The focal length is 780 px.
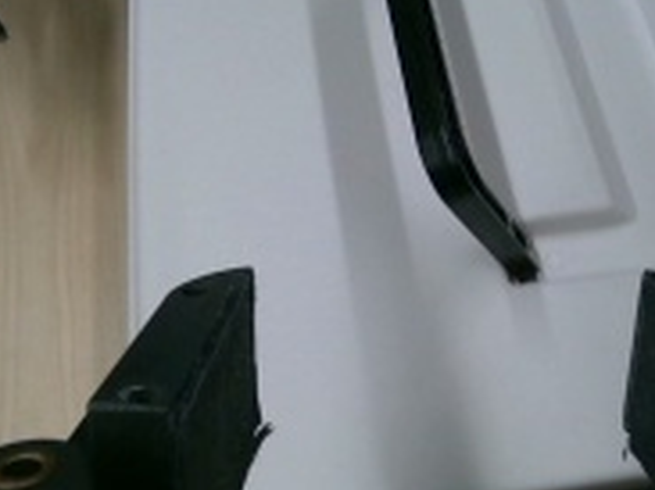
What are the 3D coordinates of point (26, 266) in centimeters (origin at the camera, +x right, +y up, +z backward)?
(-13.3, -1.0, -35.2)

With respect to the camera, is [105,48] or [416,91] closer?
[416,91]

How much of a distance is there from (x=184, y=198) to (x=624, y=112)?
11.2 centimetres

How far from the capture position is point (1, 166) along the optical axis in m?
0.379

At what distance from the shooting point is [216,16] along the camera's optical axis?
0.215 m

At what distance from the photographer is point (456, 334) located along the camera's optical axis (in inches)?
6.45

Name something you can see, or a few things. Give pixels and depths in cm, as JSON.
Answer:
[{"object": "lid", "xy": [291, 198], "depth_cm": 18.3}, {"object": "handle", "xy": [434, 91], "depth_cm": 14.4}]

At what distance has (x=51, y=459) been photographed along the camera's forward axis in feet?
0.224

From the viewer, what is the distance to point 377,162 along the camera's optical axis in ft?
0.611

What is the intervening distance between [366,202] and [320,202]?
11 millimetres

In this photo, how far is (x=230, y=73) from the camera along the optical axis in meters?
0.204

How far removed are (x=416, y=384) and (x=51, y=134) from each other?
284mm

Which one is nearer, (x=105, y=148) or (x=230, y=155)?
(x=230, y=155)

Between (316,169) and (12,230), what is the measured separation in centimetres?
22.4

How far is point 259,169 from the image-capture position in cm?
18.8

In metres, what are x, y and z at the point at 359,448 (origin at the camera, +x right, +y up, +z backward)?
(0.007, -0.041, -0.154)

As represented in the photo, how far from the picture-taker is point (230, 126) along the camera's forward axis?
195 mm

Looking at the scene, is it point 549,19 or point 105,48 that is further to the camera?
point 105,48
